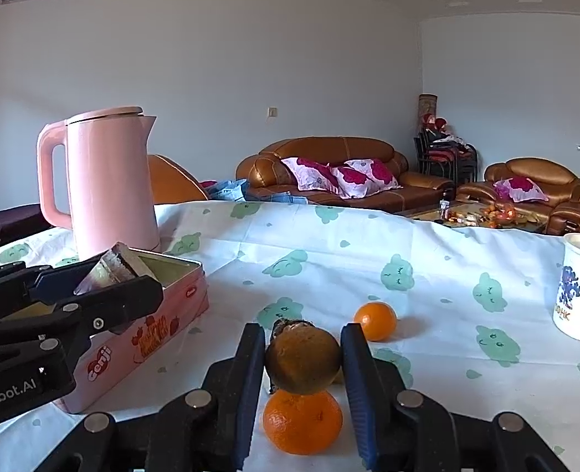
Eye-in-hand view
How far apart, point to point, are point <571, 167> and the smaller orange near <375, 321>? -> 4.20 metres
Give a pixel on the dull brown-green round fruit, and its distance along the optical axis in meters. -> <303, 360>, 0.11 metres
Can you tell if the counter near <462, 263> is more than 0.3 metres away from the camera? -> Yes
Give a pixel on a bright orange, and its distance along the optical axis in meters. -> <303, 421>, 0.17 metres
